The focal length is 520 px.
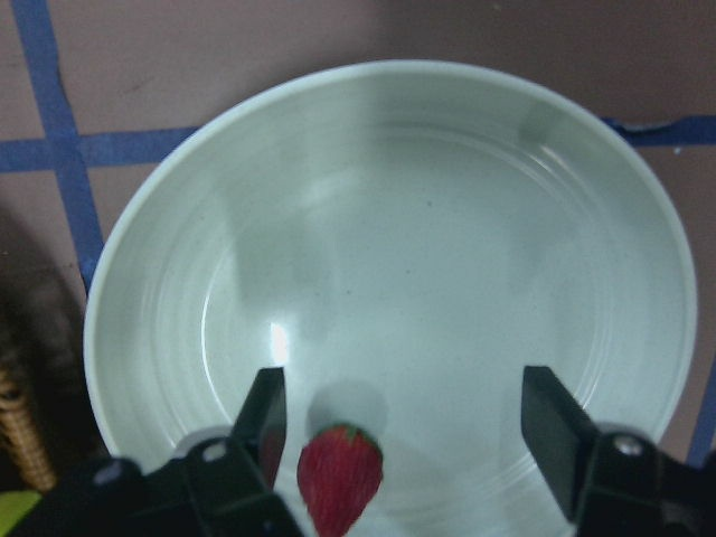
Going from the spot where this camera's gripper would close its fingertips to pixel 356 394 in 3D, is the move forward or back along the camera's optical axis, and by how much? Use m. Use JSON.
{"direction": "forward", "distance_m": 0.036}

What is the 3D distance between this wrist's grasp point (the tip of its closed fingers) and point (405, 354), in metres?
0.032

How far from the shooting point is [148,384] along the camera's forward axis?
175 millimetres

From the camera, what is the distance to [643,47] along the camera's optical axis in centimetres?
16.1

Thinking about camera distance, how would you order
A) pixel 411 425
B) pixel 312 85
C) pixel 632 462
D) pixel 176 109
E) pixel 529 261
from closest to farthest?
1. pixel 632 462
2. pixel 312 85
3. pixel 176 109
4. pixel 529 261
5. pixel 411 425

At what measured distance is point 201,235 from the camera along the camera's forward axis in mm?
162

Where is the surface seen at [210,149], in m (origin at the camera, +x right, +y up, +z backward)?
(-0.043, 0.032, -0.142)

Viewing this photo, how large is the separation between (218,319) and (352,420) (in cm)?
6.4

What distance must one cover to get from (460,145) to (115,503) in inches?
4.96

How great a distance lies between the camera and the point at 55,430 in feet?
0.640

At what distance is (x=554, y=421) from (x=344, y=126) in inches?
3.79

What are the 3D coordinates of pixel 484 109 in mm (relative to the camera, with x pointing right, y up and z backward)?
(33, 44, -147)

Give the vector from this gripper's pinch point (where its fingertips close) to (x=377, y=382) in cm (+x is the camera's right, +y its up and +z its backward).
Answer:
(-0.8, -0.4, -3.5)

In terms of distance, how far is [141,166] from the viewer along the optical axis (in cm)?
16.3

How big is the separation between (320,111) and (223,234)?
0.051m

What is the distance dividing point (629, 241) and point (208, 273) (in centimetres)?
13.6

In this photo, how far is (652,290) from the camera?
0.563ft

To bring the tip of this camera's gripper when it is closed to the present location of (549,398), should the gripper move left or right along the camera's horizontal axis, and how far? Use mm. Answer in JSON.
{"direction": "right", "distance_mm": 34}

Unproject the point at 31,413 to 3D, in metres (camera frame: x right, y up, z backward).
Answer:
(-0.102, -0.045, -0.158)

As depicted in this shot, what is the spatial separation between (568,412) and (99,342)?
13.3cm

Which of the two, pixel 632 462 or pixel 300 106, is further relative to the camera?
pixel 300 106

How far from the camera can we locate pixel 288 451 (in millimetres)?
201

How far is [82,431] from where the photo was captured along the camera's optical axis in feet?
0.652

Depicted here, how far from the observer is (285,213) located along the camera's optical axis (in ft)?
0.547

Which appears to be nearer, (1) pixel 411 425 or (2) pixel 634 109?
(2) pixel 634 109

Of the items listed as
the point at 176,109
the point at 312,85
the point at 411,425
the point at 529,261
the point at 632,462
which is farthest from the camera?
the point at 411,425

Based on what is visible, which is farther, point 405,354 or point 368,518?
point 368,518
